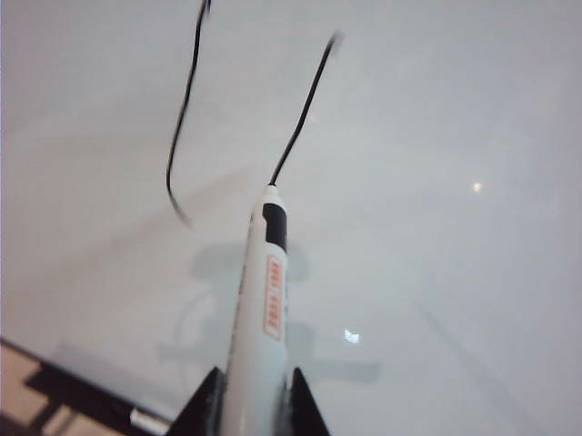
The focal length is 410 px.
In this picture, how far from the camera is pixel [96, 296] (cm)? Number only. 43.9
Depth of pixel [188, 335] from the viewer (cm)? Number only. 41.1
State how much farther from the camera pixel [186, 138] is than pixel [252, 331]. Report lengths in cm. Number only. 24.7
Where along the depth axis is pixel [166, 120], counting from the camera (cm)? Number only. 36.2
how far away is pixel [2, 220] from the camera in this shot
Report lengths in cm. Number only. 43.4
